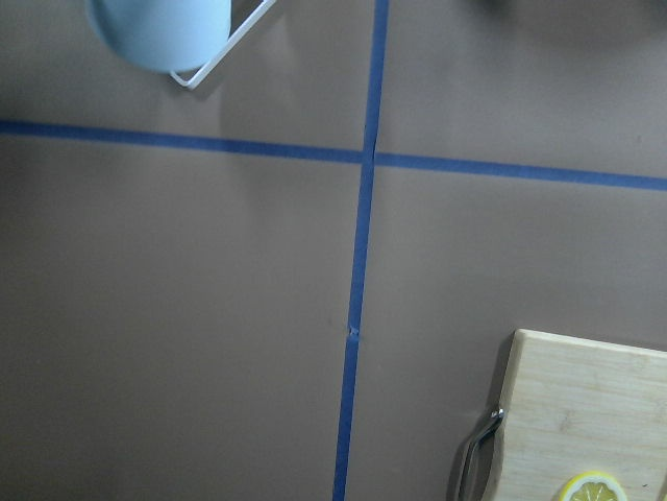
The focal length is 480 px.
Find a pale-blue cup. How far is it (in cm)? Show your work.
Pixel: (163, 32)
Edges: (101, 37), (228, 37)
Size in pixels = 228 - 101 = 127 px
True size ≈ 6.5 cm
Depth = focal length * true size / size in pixels = 480 * 6.5 / 127 = 24.6 cm
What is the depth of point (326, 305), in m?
0.376
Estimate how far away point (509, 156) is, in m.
0.369
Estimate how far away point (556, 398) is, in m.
0.372
